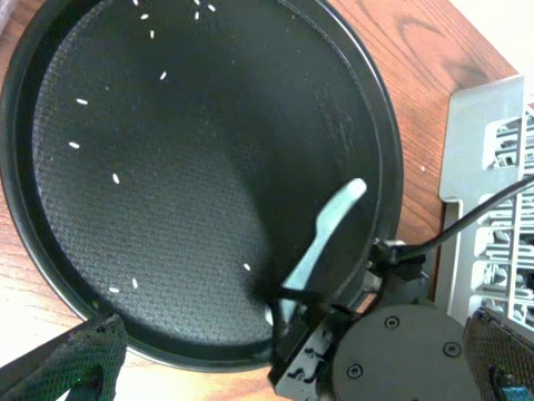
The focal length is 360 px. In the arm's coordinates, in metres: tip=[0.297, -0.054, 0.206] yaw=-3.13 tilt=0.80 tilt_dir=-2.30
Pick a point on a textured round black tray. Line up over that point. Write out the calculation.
Textured round black tray: pixel (230, 139)
Where the gripper would land: (133, 269)
Gap right in the image ~ 0.073 m
Gap up in the image ~ 0.109 m
Image right, in the arm's axes = (cos(yaw), sin(yaw)) = (cos(-3.13), sin(-3.13)) = (-1.000, -0.012)
Image up, in the arm's axes = (-sin(yaw), cos(yaw)) = (0.012, -1.000)
Move = gap right * image right + gap up * image up = 0.073 * (-1.000, -0.012) + 0.109 * (0.012, -1.000) = (-0.072, -0.110) m
Goal = tip + move = (0.297, -0.054) + (-0.072, -0.110) = (0.225, -0.164) m
Length of the move = sqrt((-0.072)**2 + (-0.110)**2) = 0.131 m
Lined up before moving (within 0.02 m)? 0.131 >= 0.02, so no
